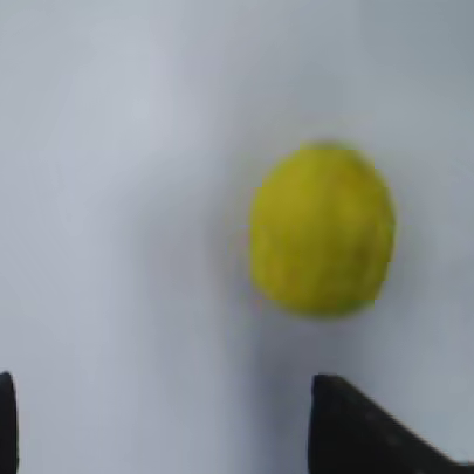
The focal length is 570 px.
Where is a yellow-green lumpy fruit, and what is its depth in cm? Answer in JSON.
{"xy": [323, 229], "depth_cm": 22.3}
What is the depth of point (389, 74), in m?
0.265
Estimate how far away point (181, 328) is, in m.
0.307
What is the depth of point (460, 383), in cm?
29.0
